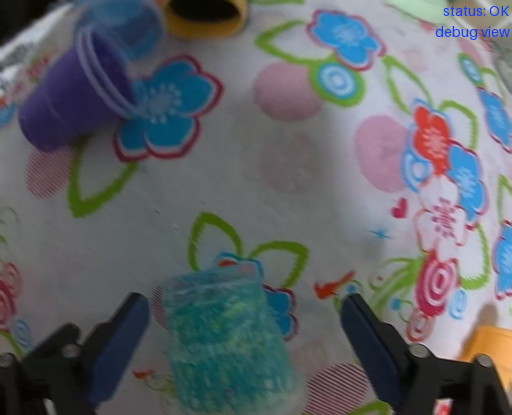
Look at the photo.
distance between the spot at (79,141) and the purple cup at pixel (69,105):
6 centimetres
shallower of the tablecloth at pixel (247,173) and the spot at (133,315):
The spot at (133,315)
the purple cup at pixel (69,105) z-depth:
12 centimetres
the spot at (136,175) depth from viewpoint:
17 centimetres
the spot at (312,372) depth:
16 centimetres
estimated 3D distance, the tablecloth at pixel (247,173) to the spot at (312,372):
15 centimetres
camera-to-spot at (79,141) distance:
17 centimetres
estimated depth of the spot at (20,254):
15 centimetres
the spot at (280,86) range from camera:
18 centimetres
